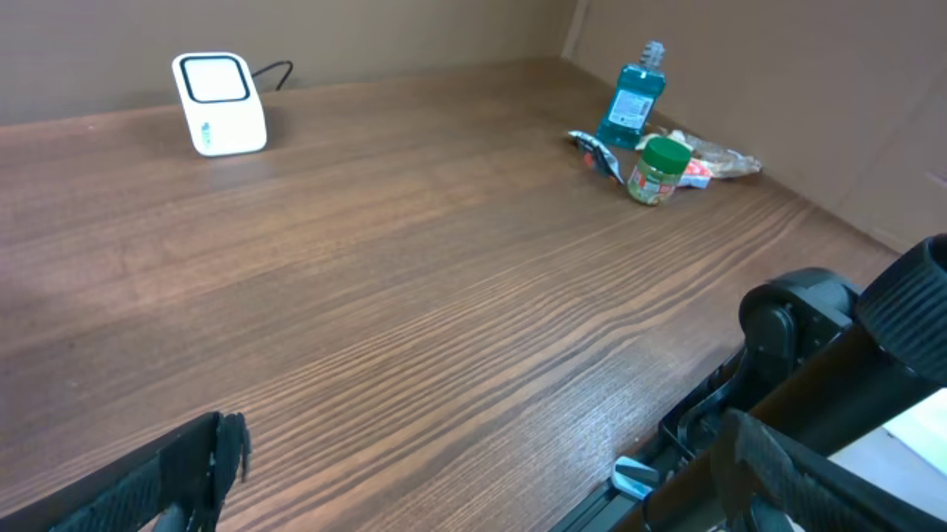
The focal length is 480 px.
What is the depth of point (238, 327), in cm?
44.0
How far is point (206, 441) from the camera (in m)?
0.09
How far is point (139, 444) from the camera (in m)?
0.35
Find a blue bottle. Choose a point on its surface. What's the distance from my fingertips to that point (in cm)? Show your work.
Where the fingertips would meet: at (469, 436), depth ≈ 9.5 cm
Blue bottle: at (642, 82), depth ≈ 74.6 cm
Ahead = object depth − fingertip depth = 74.6 − 9.5 = 65.1 cm
Right of the fingertips ≈ 26.4 cm
Down from the fingertips ≈ -32.3 cm
Distance = √(ahead² + right² + down²) = √(65.1² + 26.4² + (-32.3)²) = 77.3 cm
